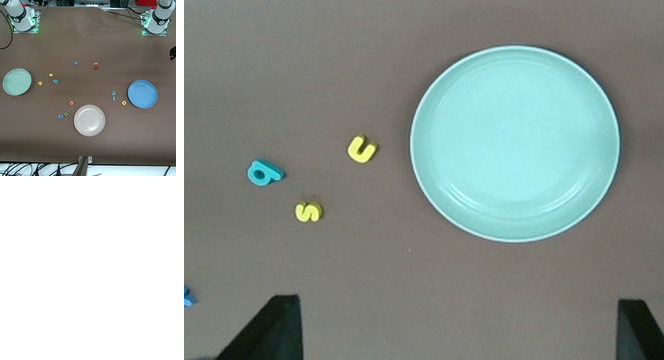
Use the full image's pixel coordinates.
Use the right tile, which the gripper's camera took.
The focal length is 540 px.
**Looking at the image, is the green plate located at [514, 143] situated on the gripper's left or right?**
right

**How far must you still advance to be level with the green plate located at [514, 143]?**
36.8 cm

